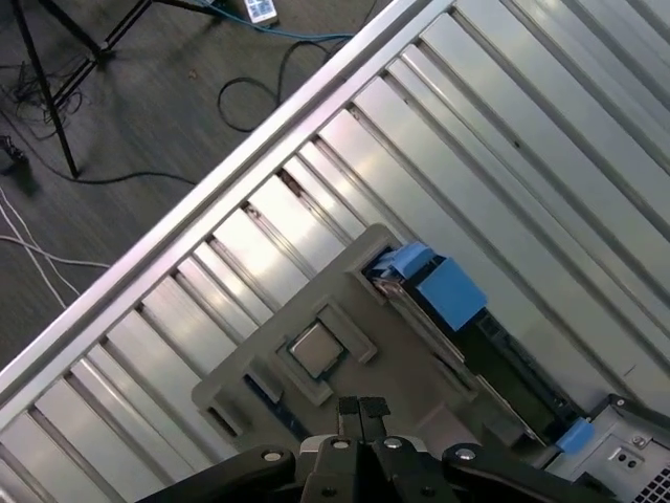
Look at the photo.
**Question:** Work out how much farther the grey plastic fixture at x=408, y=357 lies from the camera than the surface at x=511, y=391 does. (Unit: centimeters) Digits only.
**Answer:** 14.4

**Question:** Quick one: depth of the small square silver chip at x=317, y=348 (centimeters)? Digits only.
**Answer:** 32.1

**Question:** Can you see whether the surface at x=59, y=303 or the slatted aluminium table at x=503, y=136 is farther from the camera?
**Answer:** surface at x=59, y=303

